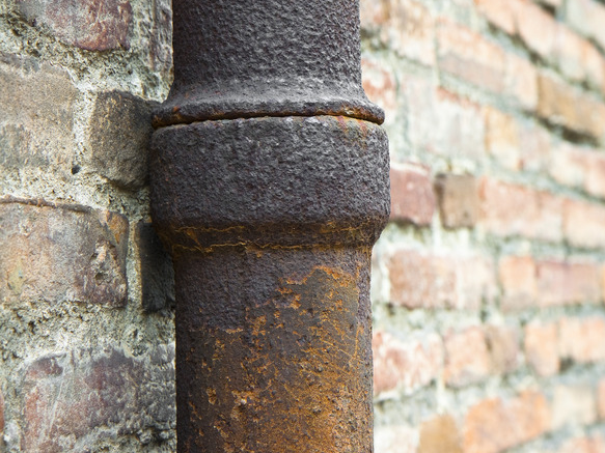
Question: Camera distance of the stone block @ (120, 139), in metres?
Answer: 0.899 m

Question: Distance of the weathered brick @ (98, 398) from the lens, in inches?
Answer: 33.9 in

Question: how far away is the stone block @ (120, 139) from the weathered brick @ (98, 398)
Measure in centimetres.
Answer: 16.8 cm

